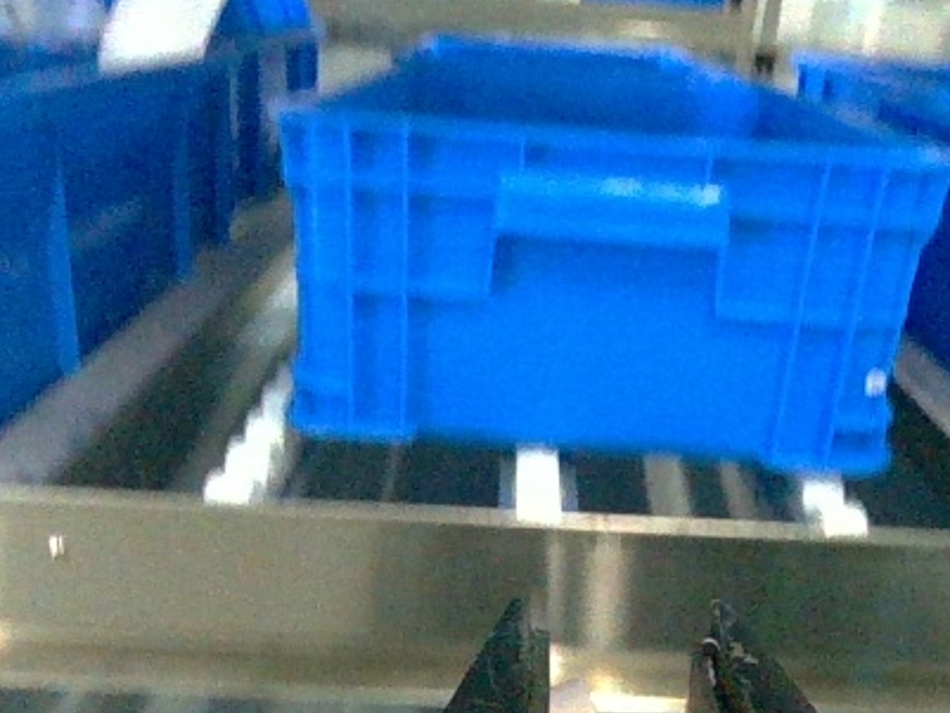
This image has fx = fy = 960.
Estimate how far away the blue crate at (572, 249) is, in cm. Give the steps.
Physical size ≈ 29.4 cm
Edges: (296, 229), (910, 274)
Apparent size = sqrt((910 - 296)^2 + (274 - 229)^2) = 616 px
Distance from the camera = focal length * physical size / apparent size = 960 * 29.4 / 616 = 45.8 cm
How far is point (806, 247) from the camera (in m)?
0.444
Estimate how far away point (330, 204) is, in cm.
45.0
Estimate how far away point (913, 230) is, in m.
0.444
